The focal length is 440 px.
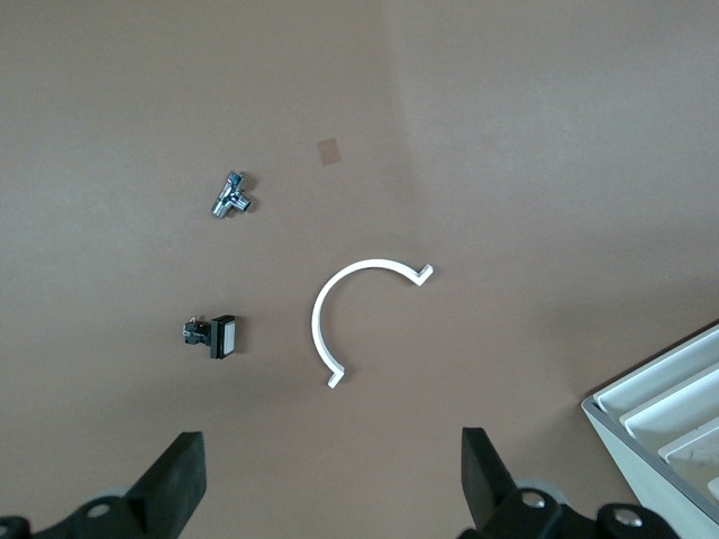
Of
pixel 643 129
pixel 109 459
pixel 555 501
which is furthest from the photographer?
pixel 109 459

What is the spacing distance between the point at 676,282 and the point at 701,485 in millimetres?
262

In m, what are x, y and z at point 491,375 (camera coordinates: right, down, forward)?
(0.169, 0.133, 0.570)

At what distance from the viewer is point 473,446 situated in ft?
0.444

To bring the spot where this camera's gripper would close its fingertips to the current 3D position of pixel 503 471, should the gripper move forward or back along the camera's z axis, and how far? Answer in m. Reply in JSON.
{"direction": "back", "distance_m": 0.044}

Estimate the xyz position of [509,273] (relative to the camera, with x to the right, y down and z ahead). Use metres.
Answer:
(0.187, -0.001, 0.554)

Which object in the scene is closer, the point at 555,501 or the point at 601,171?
the point at 555,501

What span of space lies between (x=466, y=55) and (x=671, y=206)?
317 mm

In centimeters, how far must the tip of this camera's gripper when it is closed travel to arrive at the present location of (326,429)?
44.5

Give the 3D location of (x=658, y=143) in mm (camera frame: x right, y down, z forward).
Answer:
(365, -162, 533)

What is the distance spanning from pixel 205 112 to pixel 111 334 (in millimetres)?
313

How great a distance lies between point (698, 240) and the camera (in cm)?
54.5

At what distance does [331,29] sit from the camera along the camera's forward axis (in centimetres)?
52.4

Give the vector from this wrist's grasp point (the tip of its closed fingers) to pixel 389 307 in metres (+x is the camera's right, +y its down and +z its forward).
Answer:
(0.044, -0.020, 0.398)

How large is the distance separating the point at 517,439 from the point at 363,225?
352mm

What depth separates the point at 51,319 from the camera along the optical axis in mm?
571

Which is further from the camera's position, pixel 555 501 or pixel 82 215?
pixel 82 215

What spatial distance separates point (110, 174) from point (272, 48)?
258mm

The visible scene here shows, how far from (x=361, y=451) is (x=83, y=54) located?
0.617m

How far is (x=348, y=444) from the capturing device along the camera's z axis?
1.918 feet

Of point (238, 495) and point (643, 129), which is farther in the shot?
point (238, 495)

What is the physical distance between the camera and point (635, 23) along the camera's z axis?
518 millimetres

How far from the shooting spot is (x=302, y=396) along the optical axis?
57.8 centimetres

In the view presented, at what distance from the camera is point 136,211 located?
0.553m

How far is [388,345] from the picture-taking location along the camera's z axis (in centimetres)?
56.8

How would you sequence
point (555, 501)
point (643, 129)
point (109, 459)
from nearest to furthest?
point (555, 501) < point (643, 129) < point (109, 459)

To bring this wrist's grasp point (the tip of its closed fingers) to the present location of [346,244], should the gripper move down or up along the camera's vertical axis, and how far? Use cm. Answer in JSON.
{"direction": "up", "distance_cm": 10.1}
